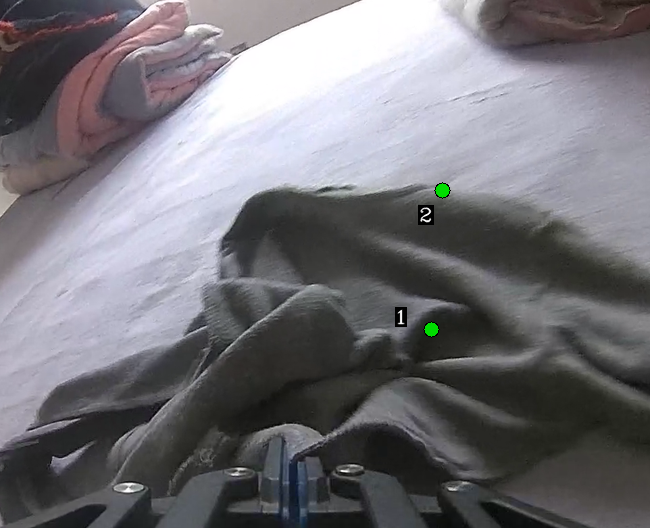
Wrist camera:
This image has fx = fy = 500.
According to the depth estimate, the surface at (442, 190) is 12.6 inches from the camera.
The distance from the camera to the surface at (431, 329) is 10.1 inches.
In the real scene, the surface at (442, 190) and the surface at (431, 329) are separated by 4.2 inches, point to point.
